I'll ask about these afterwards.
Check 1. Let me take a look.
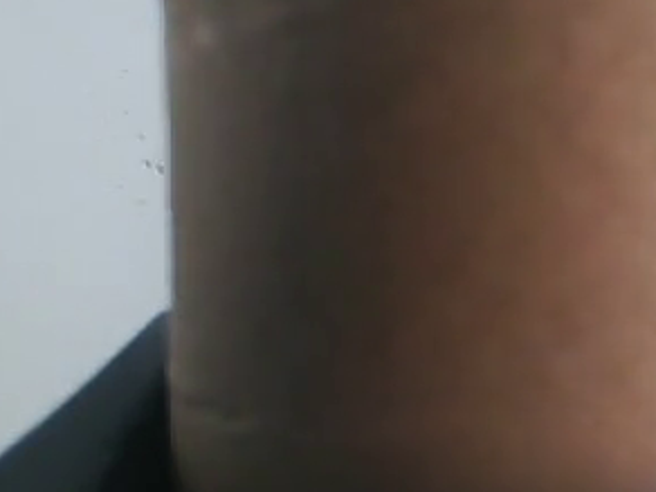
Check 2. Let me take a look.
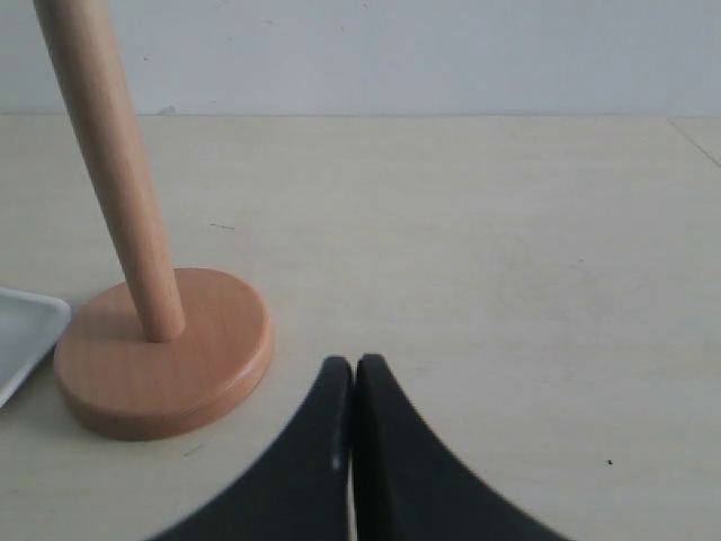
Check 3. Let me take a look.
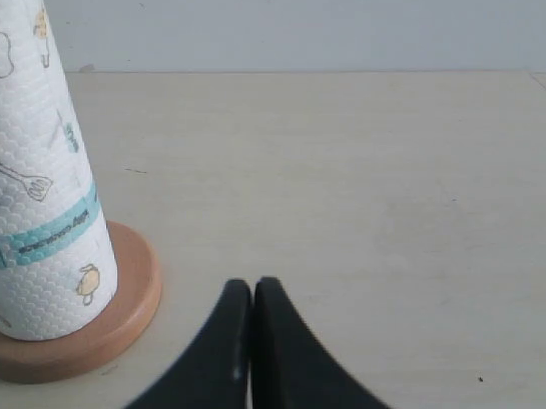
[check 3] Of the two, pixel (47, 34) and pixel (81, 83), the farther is pixel (81, 83).
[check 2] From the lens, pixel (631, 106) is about 64 cm away.
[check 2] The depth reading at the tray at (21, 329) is 37 cm.
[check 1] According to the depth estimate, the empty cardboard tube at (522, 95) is 6 cm from the camera.
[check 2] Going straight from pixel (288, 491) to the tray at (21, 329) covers 37 cm.
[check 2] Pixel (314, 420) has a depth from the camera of 9 cm.
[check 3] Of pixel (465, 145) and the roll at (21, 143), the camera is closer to the roll at (21, 143).
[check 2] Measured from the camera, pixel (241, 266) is 43 cm away.
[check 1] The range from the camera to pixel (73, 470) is 9 cm.
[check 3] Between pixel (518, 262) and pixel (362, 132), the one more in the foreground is pixel (518, 262).
